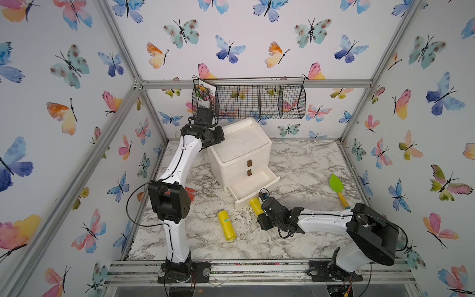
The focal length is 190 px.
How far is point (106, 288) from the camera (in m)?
0.728
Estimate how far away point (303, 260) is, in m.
0.787
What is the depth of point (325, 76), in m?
0.949
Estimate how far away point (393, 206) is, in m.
0.847
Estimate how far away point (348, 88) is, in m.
0.997
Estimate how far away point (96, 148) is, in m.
0.651
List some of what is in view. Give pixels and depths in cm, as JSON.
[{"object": "white top drawer", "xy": [249, 162], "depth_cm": 85.5}, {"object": "yellow trash bag roll", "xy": [230, 234], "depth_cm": 81.3}, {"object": "red work glove", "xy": [190, 191], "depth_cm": 99.2}, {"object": "white three-drawer cabinet", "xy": [241, 162], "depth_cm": 82.4}, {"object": "aluminium base rail", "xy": [116, 273], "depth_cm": 76.1}, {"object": "seed packet in basket", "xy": [204, 91], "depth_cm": 89.7}]
